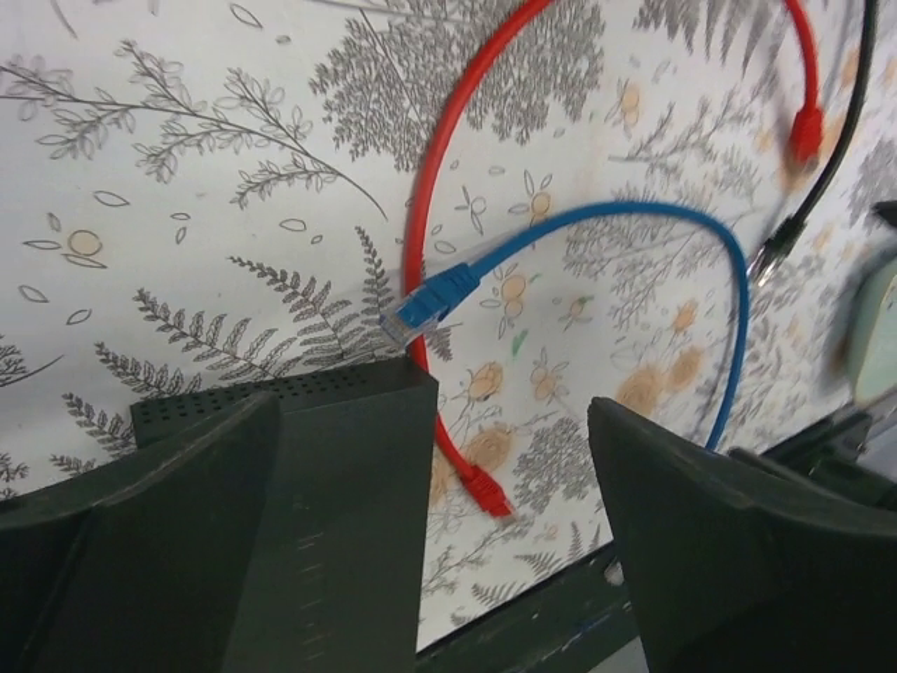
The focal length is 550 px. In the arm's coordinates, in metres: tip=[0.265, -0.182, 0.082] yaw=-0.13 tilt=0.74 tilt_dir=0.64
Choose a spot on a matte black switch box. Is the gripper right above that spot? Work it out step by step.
Matte black switch box: pixel (331, 592)
Spot straight below the gripper: (336, 333)
Offset right in the image ~ -0.019 m
Offset up in the image ~ -0.096 m
Image right, in the arm's axes = (cos(yaw), sin(yaw)) = (cos(-0.13), sin(-0.13)) = (0.992, -0.130)
Image up, in the arm's axes = (-sin(yaw), cos(yaw)) = (0.130, 0.992)
Move = offset right * image right + offset up * image up = -0.019 * (0.992, -0.130) + (-0.096) * (0.130, 0.992) = (-0.031, -0.093) m
Goal = tip + move = (0.265, -0.182) + (-0.031, -0.093) = (0.234, -0.275) m
Distance to move = sqrt((-0.031)**2 + (-0.093)**2) = 0.098 m
Lined up (within 0.02 m)? 0.098 >= 0.02, so no
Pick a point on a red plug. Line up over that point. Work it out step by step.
Red plug: pixel (484, 490)
Spot straight below the gripper: (336, 333)
Offset right in the image ~ 0.064 m
Offset up in the image ~ -0.089 m
Image right, in the arm's axes = (cos(yaw), sin(yaw)) = (cos(-0.13), sin(-0.13)) = (0.992, -0.130)
Image up, in the arm's axes = (-sin(yaw), cos(yaw)) = (0.130, 0.992)
Move = offset right * image right + offset up * image up = 0.064 * (0.992, -0.130) + (-0.089) * (0.130, 0.992) = (0.052, -0.097) m
Goal = tip + move = (0.265, -0.182) + (0.052, -0.097) = (0.317, -0.279) m
Distance to move = sqrt(0.052**2 + (-0.097)**2) = 0.110 m
Already lined up (within 0.02 m)? 0.110 >= 0.02, so no
